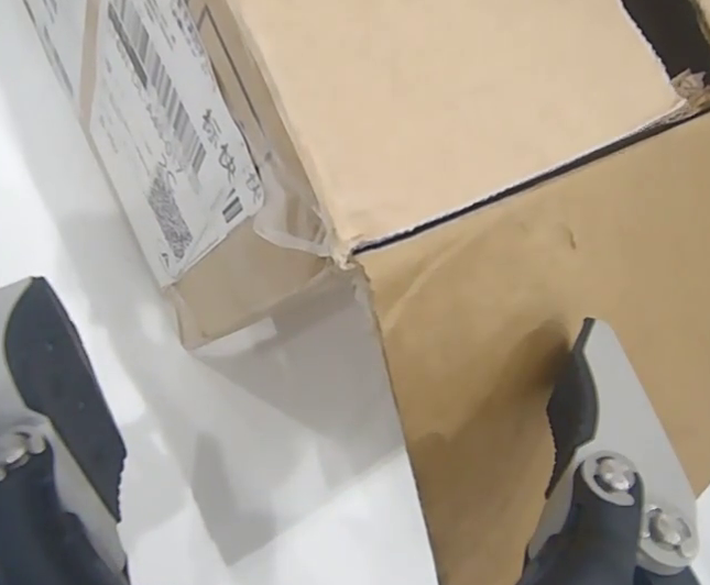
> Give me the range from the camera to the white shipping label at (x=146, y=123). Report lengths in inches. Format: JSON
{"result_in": 6.1}
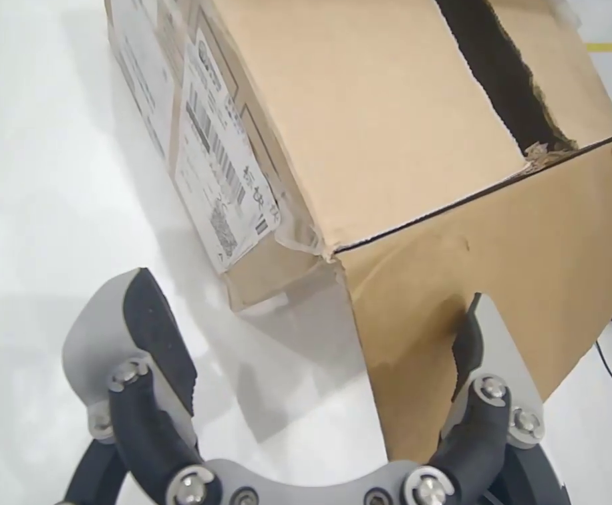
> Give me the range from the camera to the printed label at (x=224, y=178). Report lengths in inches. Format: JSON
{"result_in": 5.8}
